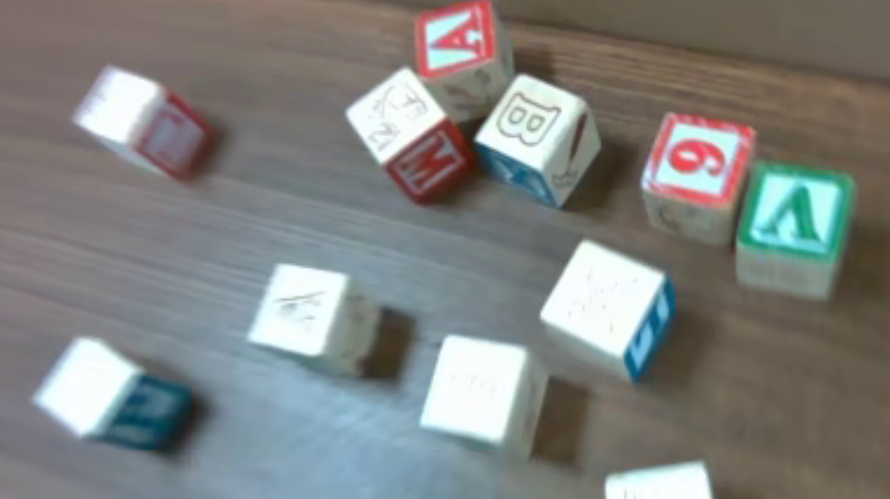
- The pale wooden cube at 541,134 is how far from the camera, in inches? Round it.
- Around 10 in
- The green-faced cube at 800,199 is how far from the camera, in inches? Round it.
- Around 9 in
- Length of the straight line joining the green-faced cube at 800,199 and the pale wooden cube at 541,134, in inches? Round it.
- Around 4 in
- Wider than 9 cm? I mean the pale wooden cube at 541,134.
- No
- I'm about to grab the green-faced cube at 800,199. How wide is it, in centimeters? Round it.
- Around 3 cm
